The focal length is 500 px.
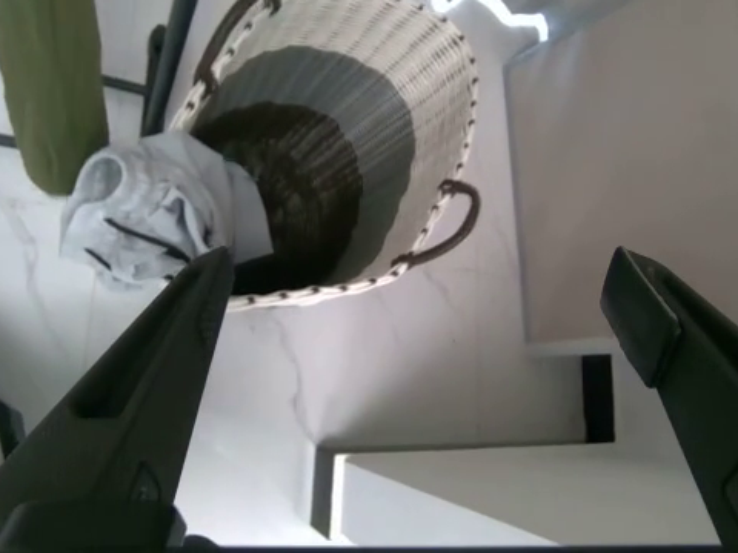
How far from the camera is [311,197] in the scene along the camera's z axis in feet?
3.29

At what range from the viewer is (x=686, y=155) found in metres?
1.00

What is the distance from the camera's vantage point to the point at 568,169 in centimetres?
121.5

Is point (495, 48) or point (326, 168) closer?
point (326, 168)

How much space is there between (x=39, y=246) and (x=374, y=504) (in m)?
0.68

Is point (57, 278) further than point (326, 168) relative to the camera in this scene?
No

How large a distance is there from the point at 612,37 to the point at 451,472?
1.06m

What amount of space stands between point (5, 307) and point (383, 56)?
705mm

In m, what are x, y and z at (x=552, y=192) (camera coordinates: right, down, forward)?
(0.466, -0.212, 1.244)

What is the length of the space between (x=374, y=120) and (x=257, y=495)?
713 mm

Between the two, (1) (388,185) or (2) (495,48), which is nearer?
(1) (388,185)

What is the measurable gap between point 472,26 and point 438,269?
71.5cm

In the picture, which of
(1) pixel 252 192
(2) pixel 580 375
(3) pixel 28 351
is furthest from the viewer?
(2) pixel 580 375

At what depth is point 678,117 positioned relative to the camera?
3.358 feet

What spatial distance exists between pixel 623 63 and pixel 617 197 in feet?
1.04

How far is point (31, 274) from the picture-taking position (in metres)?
0.80

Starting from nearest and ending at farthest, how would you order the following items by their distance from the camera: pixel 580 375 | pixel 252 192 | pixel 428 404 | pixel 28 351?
1. pixel 28 351
2. pixel 252 192
3. pixel 428 404
4. pixel 580 375

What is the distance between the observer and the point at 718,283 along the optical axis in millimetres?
936

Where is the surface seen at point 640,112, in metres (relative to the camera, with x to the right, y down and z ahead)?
(0.609, -0.367, 1.089)

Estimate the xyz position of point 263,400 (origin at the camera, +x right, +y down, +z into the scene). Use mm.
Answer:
(-198, 234, 944)

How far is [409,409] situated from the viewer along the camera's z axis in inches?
42.91

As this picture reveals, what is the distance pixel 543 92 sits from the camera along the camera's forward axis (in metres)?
1.30

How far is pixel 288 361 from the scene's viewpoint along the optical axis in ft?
3.20
